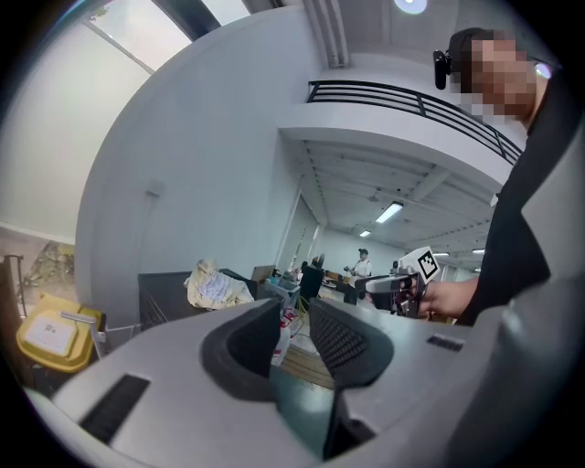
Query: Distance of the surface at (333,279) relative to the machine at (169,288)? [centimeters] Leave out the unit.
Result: 516.2
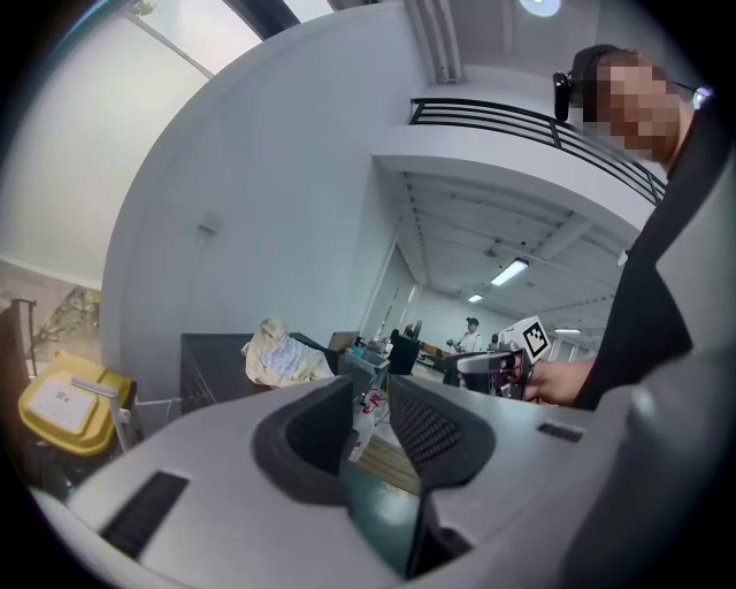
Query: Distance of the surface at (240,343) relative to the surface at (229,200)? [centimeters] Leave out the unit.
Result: 61.7
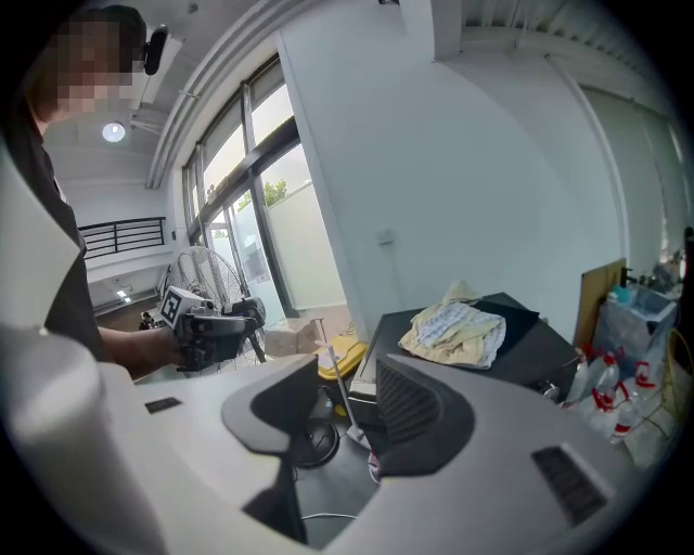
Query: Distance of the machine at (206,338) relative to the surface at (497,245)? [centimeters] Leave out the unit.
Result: 125.1
